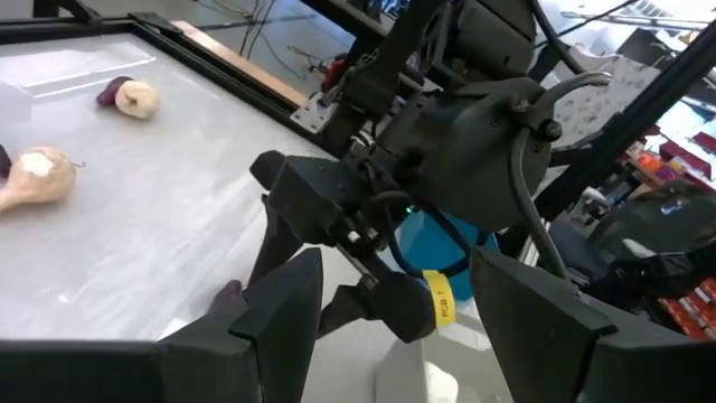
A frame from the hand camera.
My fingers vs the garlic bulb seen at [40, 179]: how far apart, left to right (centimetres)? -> Left by 25.0 centimetres.
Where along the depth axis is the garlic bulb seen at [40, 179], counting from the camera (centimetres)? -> Approximately 26.7 centimetres.
